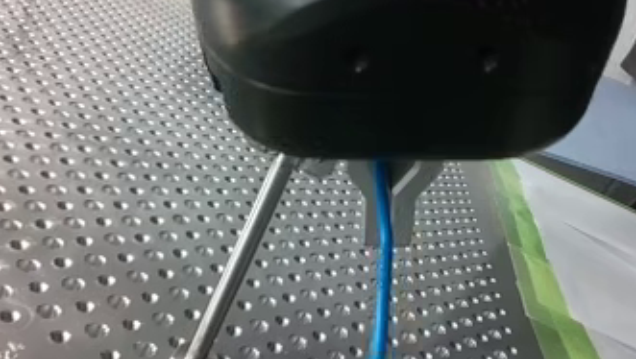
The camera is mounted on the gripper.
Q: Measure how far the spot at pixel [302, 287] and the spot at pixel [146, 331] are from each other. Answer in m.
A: 0.096
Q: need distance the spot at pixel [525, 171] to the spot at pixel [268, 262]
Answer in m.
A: 0.521
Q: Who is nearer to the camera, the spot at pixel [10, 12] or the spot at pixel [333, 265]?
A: spot at pixel [333, 265]
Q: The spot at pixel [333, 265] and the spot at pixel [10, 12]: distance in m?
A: 0.349
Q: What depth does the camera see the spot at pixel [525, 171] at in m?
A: 0.748
